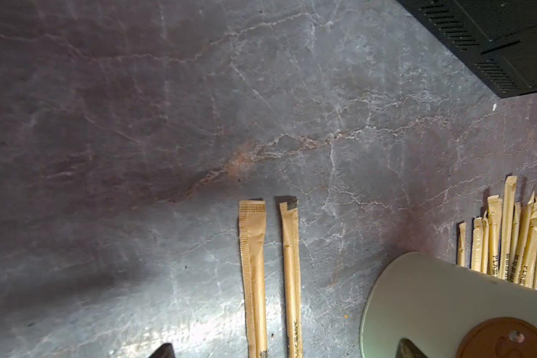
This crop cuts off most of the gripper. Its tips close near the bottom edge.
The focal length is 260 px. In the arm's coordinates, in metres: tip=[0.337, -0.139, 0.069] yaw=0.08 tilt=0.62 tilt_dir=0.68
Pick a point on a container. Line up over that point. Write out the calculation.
Container: pixel (459, 297)
Where the gripper would land: (233, 291)
Error right in the picture ≈ 0.126 m
Error up in the picture ≈ -0.012 m
Picture right, in the arm's axes = (cos(yaw), sin(yaw)) = (cos(0.08), sin(0.08)) = (0.997, 0.080)
Picture up, in the arm's axes = (-sin(yaw), cos(yaw)) = (-0.080, 0.997)
Move = error right · picture right + error up · picture up = 0.126 · (0.997, 0.080) + (-0.012) · (-0.080, 0.997) = (0.127, -0.002) m
New position = tip + move = (0.337, -0.139) + (0.127, -0.002) = (0.464, -0.141) m
Distance to move = √(0.127² + (-0.002)²) = 0.127 m
Lined up before moving (within 0.02 m)? 0.127 ≥ 0.02, so no
